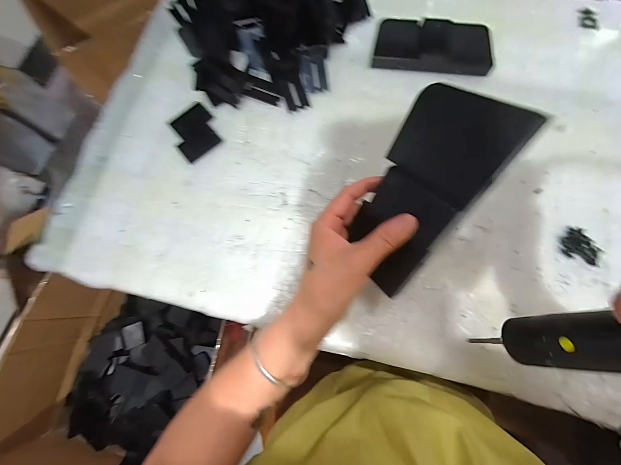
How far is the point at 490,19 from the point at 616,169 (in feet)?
0.888

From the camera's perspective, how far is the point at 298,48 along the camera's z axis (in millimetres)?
359

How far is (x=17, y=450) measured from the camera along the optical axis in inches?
27.29

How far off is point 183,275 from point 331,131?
0.879 feet

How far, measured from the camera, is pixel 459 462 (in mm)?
196

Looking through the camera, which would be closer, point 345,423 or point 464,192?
point 464,192

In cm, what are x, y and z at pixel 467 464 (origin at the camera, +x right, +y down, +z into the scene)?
(11.5, 17.1, 19.4)

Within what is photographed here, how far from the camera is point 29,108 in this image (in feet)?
3.656

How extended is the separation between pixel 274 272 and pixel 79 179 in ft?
0.961

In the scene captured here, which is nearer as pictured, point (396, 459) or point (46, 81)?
point (396, 459)

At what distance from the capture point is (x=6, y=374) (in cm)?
62.0

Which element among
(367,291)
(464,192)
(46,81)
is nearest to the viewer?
(464,192)

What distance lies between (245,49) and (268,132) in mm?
127

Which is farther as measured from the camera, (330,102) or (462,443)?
(330,102)

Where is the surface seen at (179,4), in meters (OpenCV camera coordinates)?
(-0.178, -0.310, 0.358)

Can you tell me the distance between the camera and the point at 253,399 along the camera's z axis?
0.223 meters

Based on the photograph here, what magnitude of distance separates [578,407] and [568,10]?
550mm

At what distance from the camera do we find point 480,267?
0.313m

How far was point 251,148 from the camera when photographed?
35.9 centimetres

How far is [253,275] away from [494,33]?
0.479m

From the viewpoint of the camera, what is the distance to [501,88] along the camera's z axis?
0.359m

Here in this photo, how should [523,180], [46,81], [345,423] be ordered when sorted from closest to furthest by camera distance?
[345,423], [523,180], [46,81]

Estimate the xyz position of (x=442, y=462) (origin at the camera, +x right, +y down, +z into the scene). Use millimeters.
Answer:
(98, 171, 195)
